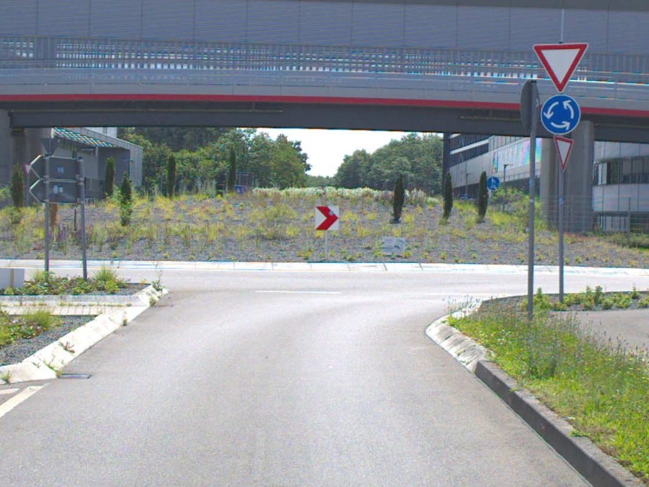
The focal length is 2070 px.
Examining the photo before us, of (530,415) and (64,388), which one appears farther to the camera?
(64,388)

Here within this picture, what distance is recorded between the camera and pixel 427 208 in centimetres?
5560

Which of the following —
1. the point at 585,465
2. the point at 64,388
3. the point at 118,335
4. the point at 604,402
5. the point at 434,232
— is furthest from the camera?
the point at 434,232

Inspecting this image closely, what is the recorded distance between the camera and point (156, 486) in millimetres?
11254

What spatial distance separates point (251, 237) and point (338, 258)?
16.3ft

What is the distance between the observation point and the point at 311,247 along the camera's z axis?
45138mm

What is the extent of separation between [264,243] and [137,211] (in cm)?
1073

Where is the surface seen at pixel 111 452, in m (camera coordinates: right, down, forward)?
(-1.32, 1.28, 12.80)

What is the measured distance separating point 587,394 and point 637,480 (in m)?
3.90

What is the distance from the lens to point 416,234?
148 feet

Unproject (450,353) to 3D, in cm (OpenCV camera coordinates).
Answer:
(130, 112, 2126)

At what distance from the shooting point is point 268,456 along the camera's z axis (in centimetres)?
1261

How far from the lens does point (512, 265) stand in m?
43.4

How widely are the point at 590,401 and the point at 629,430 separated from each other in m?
1.48

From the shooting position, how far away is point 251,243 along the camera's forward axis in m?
45.7

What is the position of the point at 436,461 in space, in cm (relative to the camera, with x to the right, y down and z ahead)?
(68, 132, 1255)

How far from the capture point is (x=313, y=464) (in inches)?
484

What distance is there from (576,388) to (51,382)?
15.2 ft

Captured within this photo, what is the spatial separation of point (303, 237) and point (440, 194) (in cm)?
1116

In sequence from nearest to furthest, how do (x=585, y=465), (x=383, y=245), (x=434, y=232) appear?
(x=585, y=465) < (x=383, y=245) < (x=434, y=232)

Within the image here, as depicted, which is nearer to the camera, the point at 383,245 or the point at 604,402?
the point at 604,402

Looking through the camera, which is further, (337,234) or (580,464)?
(337,234)

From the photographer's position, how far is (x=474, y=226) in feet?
165
